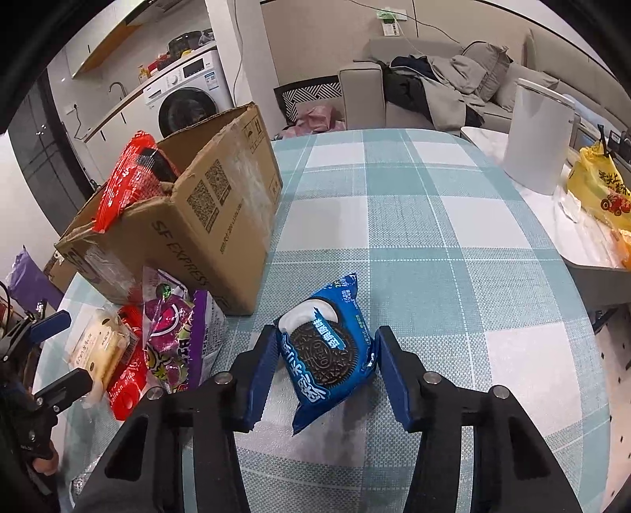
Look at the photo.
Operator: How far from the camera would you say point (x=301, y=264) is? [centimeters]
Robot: 21.3
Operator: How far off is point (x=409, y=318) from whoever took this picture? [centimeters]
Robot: 16.5
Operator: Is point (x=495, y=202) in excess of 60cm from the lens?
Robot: No.
